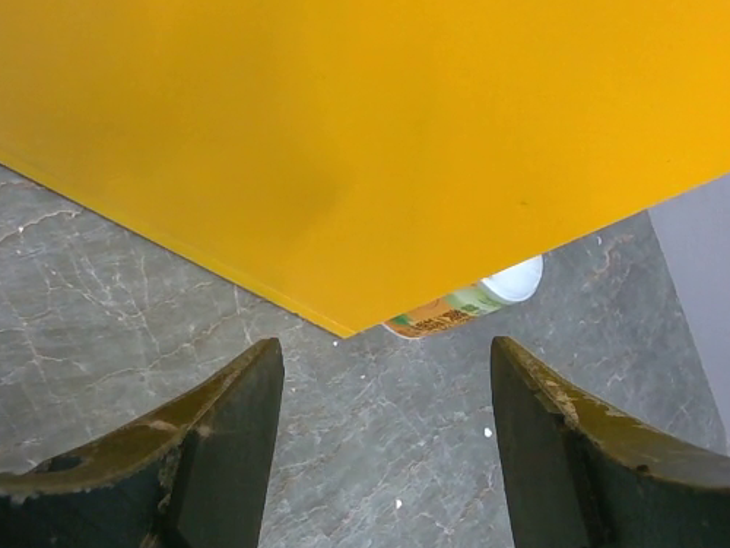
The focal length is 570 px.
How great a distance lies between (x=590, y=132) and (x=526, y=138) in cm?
2.0

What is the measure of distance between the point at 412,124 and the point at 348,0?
0.046 meters

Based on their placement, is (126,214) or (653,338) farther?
(653,338)

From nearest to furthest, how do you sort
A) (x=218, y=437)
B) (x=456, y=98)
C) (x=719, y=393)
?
1. (x=218, y=437)
2. (x=456, y=98)
3. (x=719, y=393)

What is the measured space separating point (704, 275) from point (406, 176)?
0.700m

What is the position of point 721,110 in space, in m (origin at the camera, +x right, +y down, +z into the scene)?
(0.108, -0.050, 0.166)

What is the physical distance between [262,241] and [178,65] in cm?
9.3

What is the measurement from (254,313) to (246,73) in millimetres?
146

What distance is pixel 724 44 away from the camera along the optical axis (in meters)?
0.149

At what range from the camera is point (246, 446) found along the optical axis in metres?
0.108

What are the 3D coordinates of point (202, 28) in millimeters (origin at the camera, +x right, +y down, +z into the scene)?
(-49, -74, 173)

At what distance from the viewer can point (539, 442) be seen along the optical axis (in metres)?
0.099

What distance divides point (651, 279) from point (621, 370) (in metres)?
0.191

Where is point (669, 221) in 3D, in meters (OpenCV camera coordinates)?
(0.432, -0.075, 0.785)

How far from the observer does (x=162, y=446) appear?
81 mm

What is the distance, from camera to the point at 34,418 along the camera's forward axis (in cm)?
22.2

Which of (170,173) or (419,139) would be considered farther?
(170,173)

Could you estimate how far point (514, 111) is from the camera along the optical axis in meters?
0.179

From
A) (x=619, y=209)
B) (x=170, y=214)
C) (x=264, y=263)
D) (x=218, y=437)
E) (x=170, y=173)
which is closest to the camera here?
(x=218, y=437)

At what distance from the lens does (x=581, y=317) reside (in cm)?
53.3

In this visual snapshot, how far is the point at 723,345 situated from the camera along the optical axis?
0.726 m

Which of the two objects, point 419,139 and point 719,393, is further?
point 719,393

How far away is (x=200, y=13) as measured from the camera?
0.169 m
